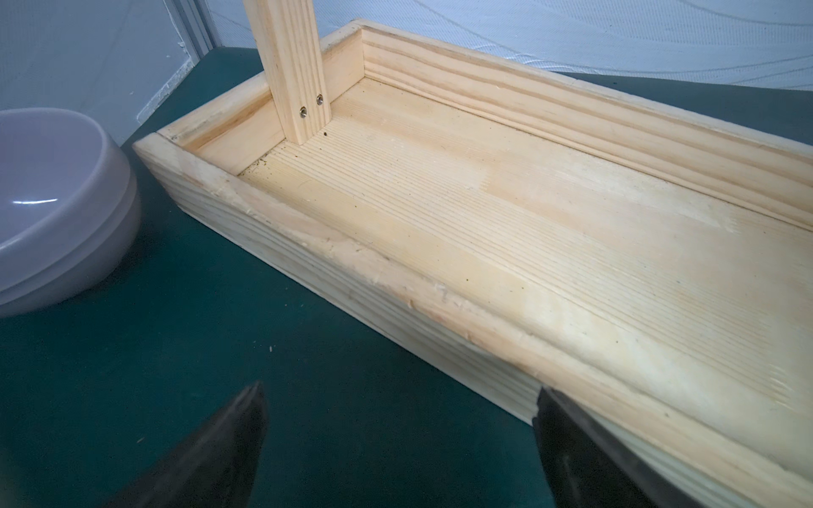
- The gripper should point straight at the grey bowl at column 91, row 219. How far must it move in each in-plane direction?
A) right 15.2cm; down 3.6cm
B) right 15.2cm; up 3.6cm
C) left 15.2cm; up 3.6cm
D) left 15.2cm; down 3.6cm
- C) left 15.2cm; up 3.6cm
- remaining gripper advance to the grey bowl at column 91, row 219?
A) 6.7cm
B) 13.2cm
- A) 6.7cm
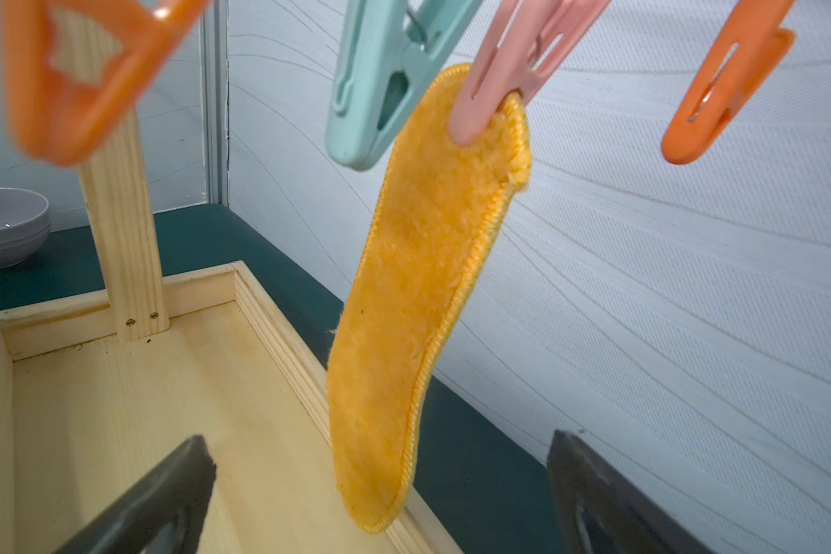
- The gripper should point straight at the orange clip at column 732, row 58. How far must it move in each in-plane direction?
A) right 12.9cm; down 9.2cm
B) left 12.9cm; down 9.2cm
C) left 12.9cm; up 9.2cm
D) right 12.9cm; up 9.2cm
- D) right 12.9cm; up 9.2cm
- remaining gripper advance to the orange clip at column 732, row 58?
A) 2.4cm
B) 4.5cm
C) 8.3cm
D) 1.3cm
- C) 8.3cm
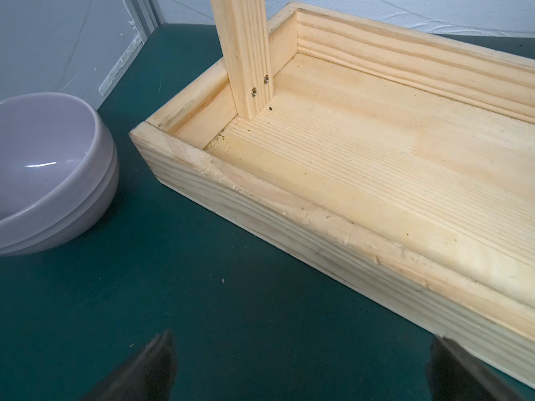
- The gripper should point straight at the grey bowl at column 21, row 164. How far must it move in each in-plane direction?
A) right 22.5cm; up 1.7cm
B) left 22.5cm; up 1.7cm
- B) left 22.5cm; up 1.7cm
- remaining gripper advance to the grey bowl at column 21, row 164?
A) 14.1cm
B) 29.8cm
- A) 14.1cm
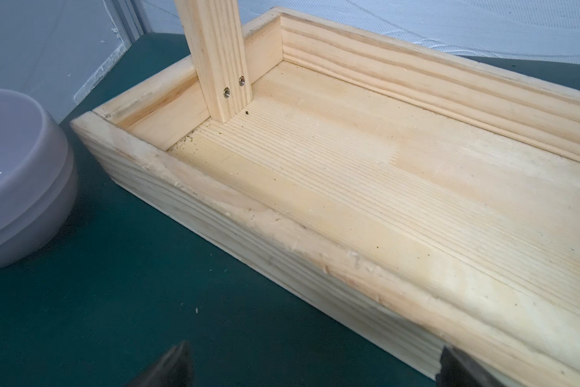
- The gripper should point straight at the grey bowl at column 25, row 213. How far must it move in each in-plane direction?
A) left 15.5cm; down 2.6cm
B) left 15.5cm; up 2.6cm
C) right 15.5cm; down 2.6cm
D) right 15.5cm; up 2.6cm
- B) left 15.5cm; up 2.6cm
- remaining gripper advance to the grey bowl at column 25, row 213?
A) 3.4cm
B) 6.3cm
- B) 6.3cm
